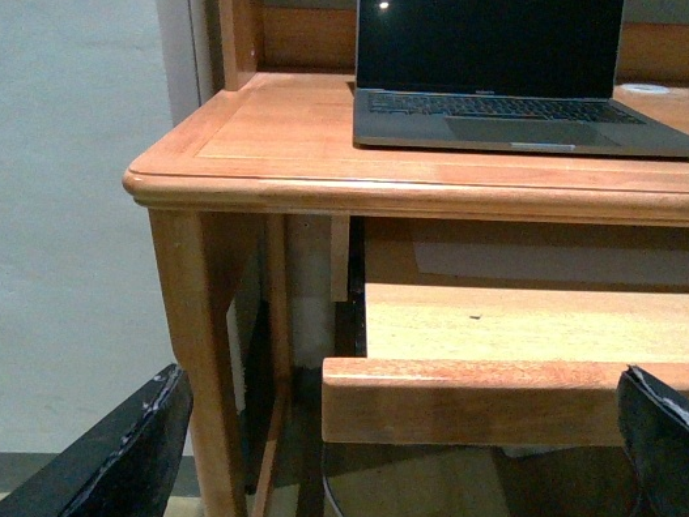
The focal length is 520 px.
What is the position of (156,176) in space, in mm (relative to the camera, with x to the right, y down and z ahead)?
(-128, -55, 360)

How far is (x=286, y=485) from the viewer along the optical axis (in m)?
0.96

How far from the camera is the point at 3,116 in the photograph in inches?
24.54

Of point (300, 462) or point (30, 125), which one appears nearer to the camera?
point (30, 125)

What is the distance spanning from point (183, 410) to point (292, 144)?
0.35 metres

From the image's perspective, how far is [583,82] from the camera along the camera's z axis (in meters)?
0.60

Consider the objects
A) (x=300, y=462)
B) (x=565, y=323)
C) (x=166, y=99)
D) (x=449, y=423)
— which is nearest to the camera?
(x=449, y=423)

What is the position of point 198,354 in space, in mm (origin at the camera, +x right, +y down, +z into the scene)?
(-122, 81, 437)

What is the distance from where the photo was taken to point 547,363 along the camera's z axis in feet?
0.92

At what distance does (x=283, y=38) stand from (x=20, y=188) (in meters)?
0.41

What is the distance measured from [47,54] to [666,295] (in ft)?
2.17

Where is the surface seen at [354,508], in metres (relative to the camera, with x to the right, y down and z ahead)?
(0.019, 0.456, 0.930)

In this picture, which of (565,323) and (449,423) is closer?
(449,423)

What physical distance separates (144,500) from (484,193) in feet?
1.01

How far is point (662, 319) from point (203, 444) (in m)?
0.40

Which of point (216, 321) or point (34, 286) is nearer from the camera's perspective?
point (216, 321)

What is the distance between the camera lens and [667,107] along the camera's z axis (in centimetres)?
62.2

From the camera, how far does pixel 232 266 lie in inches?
19.00

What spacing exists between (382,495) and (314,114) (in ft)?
2.40

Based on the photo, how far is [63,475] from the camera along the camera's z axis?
0.07m

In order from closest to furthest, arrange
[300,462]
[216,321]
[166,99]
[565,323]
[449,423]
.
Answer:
[449,423] < [565,323] < [216,321] < [166,99] < [300,462]

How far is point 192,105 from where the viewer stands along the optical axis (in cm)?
67.0

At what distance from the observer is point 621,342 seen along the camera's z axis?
1.082 feet
